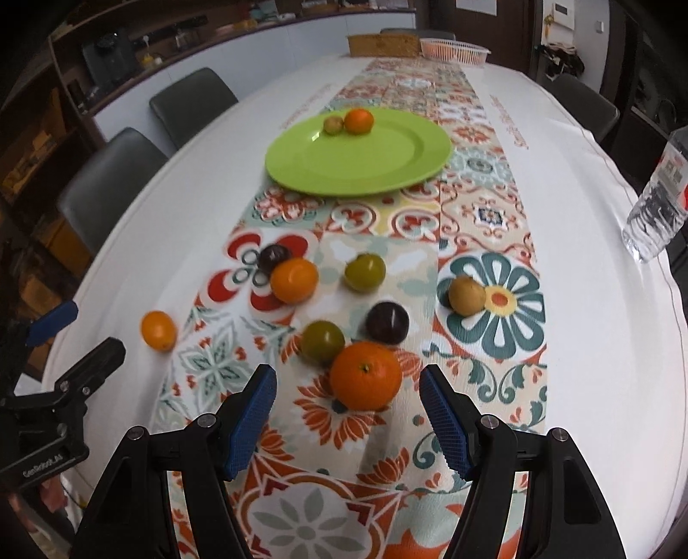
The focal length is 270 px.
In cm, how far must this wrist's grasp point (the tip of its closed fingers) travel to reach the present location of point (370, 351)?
1.7

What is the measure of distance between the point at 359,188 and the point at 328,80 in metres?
0.535

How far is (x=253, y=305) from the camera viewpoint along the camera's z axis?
20.0cm

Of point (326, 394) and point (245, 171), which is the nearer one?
point (326, 394)

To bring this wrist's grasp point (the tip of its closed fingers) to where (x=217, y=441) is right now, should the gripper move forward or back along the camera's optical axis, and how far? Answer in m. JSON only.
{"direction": "back", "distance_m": 0.061}

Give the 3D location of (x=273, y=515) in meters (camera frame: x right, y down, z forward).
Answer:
(-0.048, 0.140, 0.122)

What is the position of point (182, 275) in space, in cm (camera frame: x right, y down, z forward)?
(-16.6, -2.1, 22.9)

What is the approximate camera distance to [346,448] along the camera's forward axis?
14.2 cm

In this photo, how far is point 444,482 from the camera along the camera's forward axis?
12.3 cm

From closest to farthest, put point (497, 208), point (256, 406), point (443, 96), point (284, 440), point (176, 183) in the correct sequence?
point (256, 406) → point (284, 440) → point (497, 208) → point (176, 183) → point (443, 96)

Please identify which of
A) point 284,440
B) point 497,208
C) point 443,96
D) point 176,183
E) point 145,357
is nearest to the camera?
point 284,440

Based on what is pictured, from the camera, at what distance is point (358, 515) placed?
119 millimetres

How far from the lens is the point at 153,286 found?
9.04 inches

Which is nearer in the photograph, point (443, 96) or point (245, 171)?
point (245, 171)

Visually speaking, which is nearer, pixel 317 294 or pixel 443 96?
pixel 317 294

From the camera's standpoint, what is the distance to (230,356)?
18.1cm

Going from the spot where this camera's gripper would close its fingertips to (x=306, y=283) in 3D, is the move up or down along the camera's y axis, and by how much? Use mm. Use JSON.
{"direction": "up", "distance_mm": 45}

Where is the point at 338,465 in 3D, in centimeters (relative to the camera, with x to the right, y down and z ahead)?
(-0.6, 10.2, 13.7)

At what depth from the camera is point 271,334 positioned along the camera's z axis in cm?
18.6

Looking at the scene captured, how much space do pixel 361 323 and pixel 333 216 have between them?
10.9cm

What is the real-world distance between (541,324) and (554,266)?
65mm

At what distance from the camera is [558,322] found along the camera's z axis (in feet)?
0.522

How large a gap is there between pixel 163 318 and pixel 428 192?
26.8 cm

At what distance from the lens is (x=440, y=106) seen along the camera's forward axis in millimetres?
357

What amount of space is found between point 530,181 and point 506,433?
0.990 ft

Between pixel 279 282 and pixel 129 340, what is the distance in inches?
7.33

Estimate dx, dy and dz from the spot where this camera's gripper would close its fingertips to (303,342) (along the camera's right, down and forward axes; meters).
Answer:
(-0.029, -0.008, 0.031)
